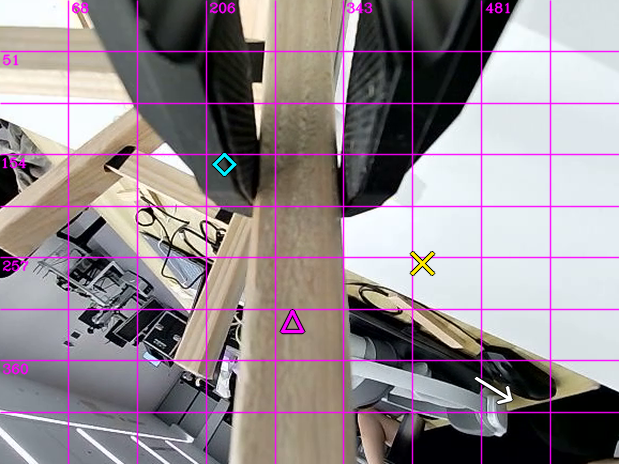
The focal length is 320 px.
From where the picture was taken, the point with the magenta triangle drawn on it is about 7.3 centimeters away.
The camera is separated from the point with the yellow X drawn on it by 39.1 centimeters.
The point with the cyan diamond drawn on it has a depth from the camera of 6.8 centimeters.
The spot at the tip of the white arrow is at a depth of 57.0 centimeters.
